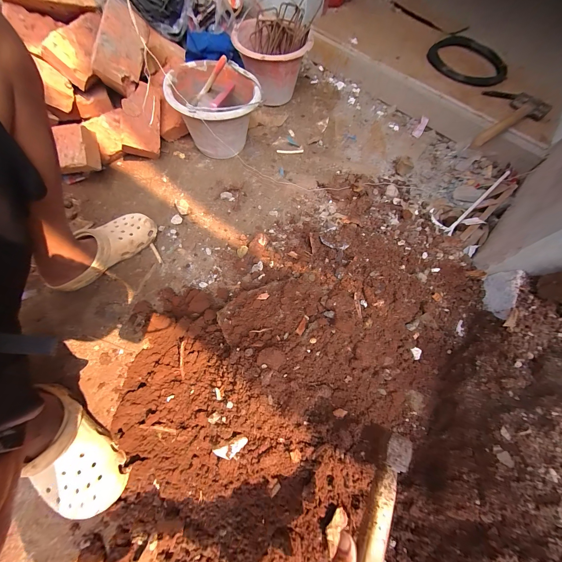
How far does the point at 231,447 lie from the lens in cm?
33.5

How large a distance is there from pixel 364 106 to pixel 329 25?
349mm

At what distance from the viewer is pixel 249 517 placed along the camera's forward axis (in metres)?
0.34

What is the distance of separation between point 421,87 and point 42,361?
1.28 m

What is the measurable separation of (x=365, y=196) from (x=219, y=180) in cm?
43.7

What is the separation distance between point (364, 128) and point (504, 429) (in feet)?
2.98

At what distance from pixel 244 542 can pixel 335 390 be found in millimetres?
239

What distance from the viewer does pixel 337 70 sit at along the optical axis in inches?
35.15

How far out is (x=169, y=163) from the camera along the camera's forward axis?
0.73 meters

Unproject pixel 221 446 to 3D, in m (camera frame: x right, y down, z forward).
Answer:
(-0.083, 0.233, 0.335)

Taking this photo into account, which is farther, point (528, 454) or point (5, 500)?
point (528, 454)

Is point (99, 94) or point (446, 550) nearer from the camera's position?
point (446, 550)

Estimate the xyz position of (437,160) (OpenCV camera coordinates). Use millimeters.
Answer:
(521, -403, 795)

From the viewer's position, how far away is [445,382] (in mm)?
457

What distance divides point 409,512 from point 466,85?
119.4cm

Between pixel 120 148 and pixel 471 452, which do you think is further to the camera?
pixel 120 148

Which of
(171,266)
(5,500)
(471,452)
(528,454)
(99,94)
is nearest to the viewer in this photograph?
(5,500)

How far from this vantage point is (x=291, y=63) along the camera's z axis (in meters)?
0.70

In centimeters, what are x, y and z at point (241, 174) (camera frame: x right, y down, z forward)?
(-12.3, -32.7, 73.4)

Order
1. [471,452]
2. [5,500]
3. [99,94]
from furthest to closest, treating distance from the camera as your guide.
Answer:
[99,94], [471,452], [5,500]

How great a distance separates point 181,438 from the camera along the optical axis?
36.9cm

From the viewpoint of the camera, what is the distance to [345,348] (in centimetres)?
40.9

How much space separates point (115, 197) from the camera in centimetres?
67.4
